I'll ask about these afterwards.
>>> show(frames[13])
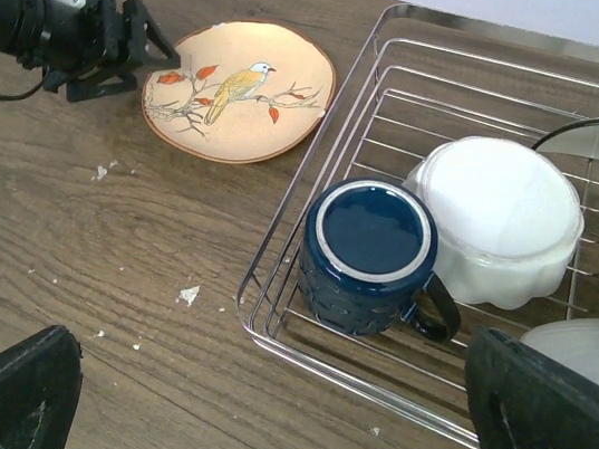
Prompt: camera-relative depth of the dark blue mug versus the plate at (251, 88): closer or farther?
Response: closer

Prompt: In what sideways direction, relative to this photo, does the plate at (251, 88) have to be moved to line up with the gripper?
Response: right

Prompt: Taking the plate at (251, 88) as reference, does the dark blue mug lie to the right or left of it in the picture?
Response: right

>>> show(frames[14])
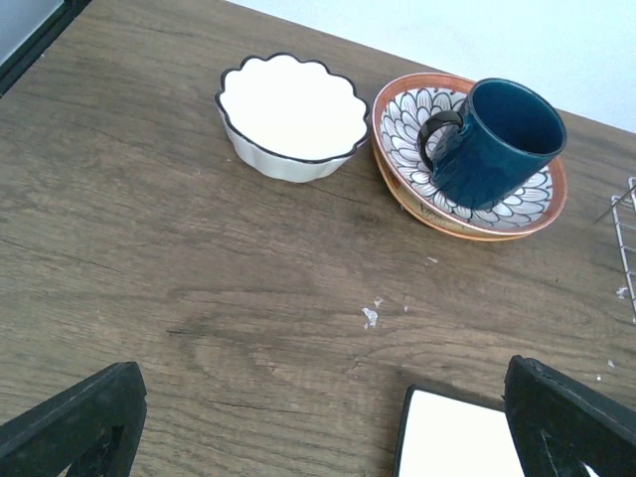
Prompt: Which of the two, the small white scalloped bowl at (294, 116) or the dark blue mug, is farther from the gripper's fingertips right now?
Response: small white scalloped bowl

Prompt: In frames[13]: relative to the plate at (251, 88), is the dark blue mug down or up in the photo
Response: down

